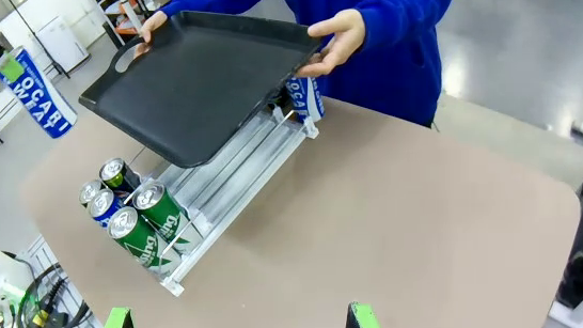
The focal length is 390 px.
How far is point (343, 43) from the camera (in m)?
0.498
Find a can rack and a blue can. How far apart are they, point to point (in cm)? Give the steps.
Can rack: pixel (217, 189), depth ≈ 68.5 cm
Blue can: pixel (304, 91), depth ≈ 65.4 cm
Offset across the image ≈ 22.9 cm
Depth offset = 68.5 − 65.4 = 3.1 cm
Distance = √(offset across the image² + depth offset²) = √(22.9² + 3.1²) = 23.1 cm
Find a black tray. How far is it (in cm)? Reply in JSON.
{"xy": [211, 69], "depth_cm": 59.8}
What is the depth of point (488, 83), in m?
1.737
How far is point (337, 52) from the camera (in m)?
0.501
